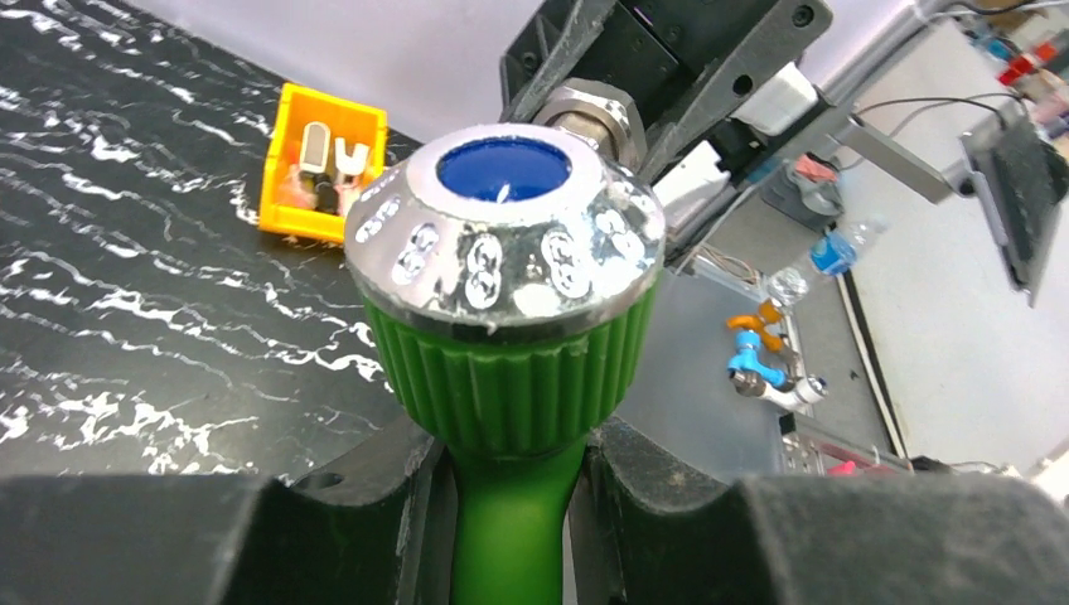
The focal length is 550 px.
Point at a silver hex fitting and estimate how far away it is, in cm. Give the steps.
Pixel: (584, 97)
Opposite edges: (550, 93), (646, 139)
Apparent size = sqrt((646 - 550)^2 + (139 - 93)^2) = 106 px
Physical size: about 3.8 cm
Distance = focal length * physical size / apparent size = 550 * 3.8 / 106 = 19.7 cm
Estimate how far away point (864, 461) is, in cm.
83.6
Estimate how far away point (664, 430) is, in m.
0.716
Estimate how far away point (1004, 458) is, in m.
1.834
